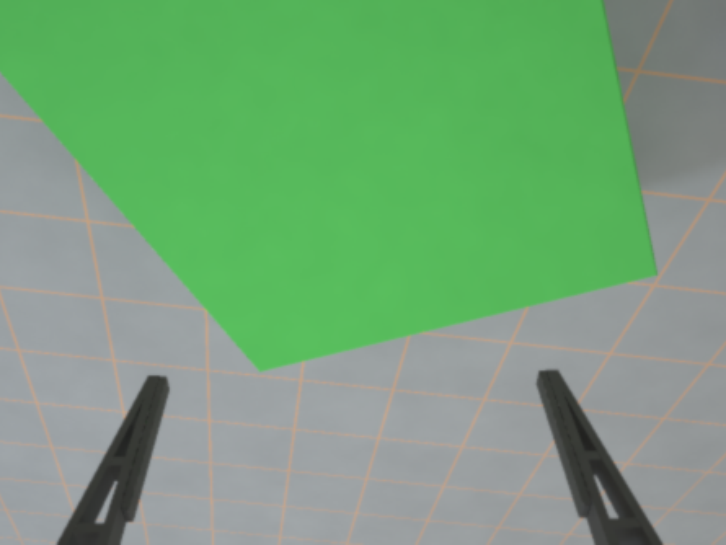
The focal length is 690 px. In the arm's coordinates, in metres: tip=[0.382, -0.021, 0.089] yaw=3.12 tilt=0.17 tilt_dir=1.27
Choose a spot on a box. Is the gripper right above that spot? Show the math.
Box: pixel (333, 129)
Going straight down, the gripper lands at: (360, 133)
Error right in the image ≈ -0.008 m
Error up in the image ≈ 0.002 m
Image right, in the arm's axes = (cos(yaw), sin(yaw)) = (cos(3.12), sin(3.12)) = (-1.000, 0.022)
Image up, in the arm's axes = (-sin(yaw), cos(yaw)) = (-0.022, -1.000)
Move = error right × image right + error up × image up = -0.008 × (-1.000, 0.022) + 0.002 × (-0.022, -1.000) = (0.008, -0.002) m
Goal = tip + move = (0.382, -0.021) + (0.008, -0.002) = (0.390, -0.023) m
Length of the move = √(0.008² + (-0.002)²) = 0.008 m
Lined up (within 0.02 m)? 0.008 < 0.02, so yes
